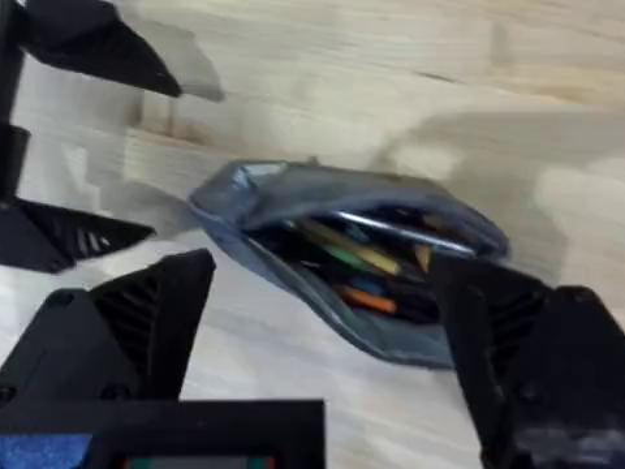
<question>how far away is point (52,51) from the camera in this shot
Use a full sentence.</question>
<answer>In this image, the depth of point (52,51) is roughly 0.296 meters.</answer>
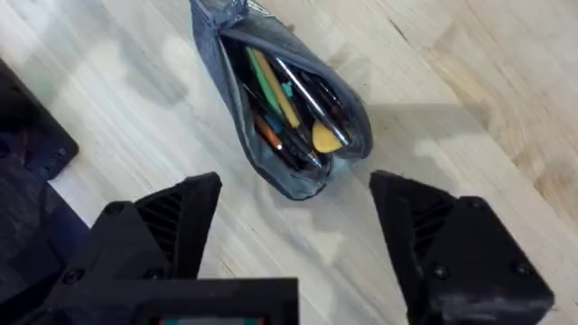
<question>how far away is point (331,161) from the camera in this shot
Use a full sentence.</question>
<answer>In this image, the depth of point (331,161) is roughly 0.347 meters.</answer>
